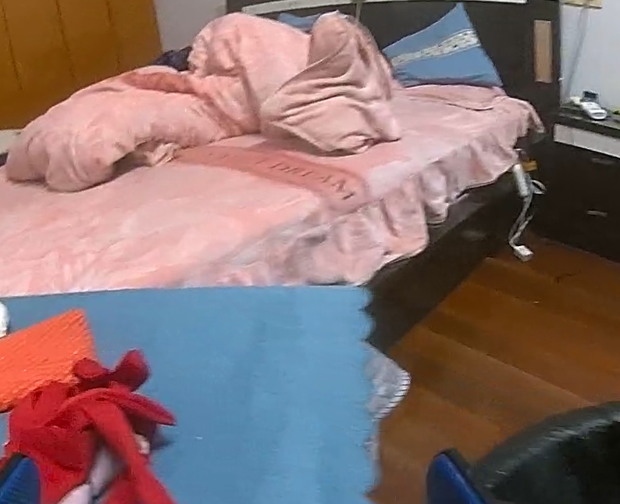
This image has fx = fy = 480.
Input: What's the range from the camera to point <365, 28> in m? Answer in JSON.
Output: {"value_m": 2.16}
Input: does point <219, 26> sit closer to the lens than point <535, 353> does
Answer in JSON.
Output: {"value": false}
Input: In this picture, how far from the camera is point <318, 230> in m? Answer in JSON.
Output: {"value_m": 0.85}
